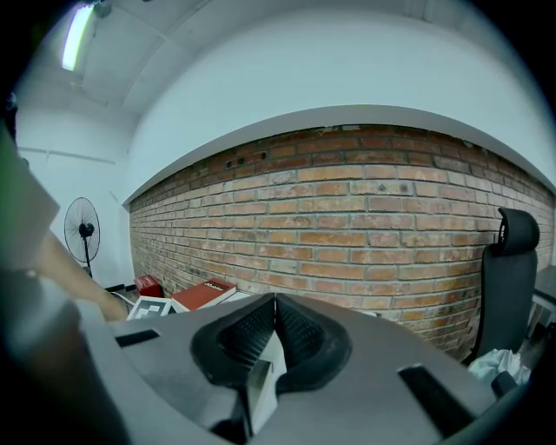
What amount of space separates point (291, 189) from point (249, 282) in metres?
0.433

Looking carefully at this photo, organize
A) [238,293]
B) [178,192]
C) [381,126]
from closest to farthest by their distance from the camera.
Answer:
[381,126] → [238,293] → [178,192]

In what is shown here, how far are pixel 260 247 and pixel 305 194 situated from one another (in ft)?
0.893

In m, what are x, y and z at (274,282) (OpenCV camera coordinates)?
(-0.017, 0.238, 0.503)

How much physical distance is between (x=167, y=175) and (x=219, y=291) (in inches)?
33.27

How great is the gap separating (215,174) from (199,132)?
219 millimetres

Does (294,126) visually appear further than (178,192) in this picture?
No

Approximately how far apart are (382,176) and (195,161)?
85.8 cm

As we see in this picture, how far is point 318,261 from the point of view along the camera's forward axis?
44.3 cm

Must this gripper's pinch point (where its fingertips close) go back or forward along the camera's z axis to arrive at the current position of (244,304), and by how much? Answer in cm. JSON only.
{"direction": "back", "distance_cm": 1.8}

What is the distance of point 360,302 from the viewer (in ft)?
1.254

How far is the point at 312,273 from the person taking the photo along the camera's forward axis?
0.449 m

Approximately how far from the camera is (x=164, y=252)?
840 millimetres

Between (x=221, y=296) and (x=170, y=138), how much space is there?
37.52 inches

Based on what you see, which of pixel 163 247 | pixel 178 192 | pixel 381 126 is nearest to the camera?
pixel 381 126

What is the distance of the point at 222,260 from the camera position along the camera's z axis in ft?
1.964

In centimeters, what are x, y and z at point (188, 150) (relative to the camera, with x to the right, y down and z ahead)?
(-43.5, -35.3, 51.3)

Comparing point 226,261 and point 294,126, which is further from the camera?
point 226,261

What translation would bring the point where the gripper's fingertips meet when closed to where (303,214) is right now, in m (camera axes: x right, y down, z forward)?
(0.098, -0.087, 0.360)

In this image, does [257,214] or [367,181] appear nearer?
[367,181]

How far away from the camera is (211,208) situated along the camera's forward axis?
62.7 cm

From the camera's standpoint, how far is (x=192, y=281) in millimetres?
699

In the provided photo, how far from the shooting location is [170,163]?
580 millimetres

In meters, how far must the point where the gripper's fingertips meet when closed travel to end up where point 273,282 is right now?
0.438

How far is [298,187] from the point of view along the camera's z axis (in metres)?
0.469

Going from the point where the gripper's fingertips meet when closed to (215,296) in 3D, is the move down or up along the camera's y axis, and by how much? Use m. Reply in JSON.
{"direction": "down", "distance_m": 0.233}

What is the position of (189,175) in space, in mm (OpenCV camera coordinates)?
(-555, -306, 706)
